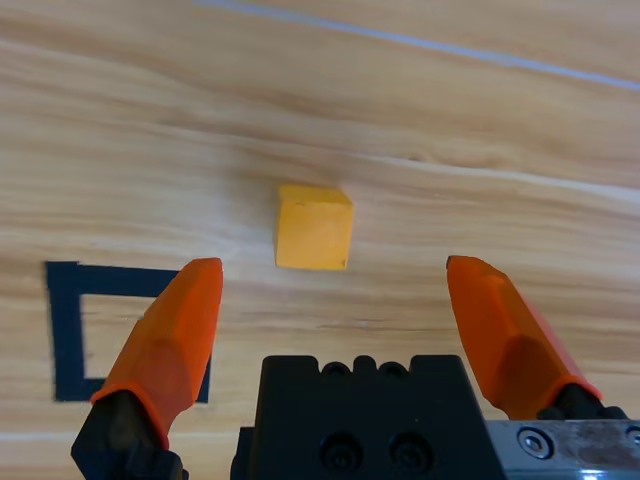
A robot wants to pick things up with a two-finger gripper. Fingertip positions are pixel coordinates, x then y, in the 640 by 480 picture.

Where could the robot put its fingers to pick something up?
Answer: [[255, 217], [357, 225]]

